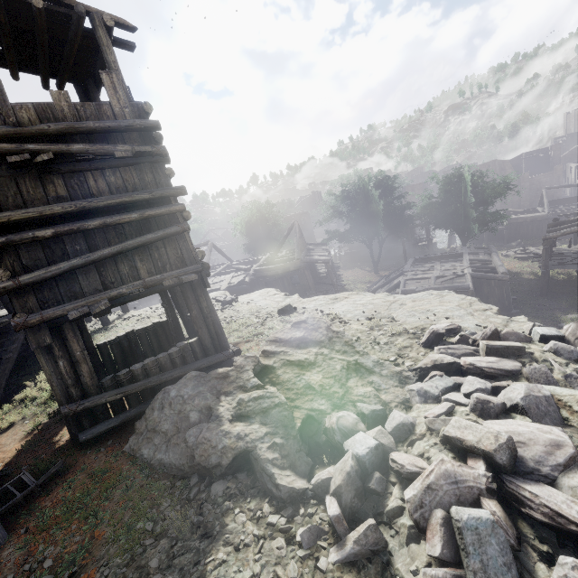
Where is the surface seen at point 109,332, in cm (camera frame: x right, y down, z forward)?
(-882, 215, 1421)

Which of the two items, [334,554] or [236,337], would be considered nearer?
[334,554]

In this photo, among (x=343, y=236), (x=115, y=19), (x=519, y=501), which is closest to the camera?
(x=519, y=501)

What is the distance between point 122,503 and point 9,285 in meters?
4.27

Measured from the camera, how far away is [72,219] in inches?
231

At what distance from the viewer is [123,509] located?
4.32 metres

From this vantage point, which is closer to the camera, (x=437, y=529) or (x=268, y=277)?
(x=437, y=529)

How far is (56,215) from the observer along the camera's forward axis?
563cm

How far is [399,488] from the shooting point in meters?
3.48

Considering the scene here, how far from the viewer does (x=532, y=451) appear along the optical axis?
322 centimetres

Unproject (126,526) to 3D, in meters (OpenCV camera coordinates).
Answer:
(-2.31, 3.37, 4.11)

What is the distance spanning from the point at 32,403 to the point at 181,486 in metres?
7.41

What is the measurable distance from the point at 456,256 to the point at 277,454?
28583 millimetres

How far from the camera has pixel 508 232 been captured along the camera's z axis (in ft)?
136

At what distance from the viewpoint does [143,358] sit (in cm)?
996

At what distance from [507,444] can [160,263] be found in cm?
700

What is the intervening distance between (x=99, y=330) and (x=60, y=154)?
40.4 feet

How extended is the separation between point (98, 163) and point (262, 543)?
727 centimetres

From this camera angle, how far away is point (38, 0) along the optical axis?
546 centimetres

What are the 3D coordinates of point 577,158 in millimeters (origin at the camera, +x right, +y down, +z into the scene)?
(78939, -35702, 79062)

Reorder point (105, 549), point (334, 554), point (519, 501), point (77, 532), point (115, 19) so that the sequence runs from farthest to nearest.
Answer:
point (115, 19) → point (77, 532) → point (105, 549) → point (334, 554) → point (519, 501)

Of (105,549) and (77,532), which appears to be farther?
(77,532)

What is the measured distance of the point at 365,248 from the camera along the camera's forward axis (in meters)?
44.4
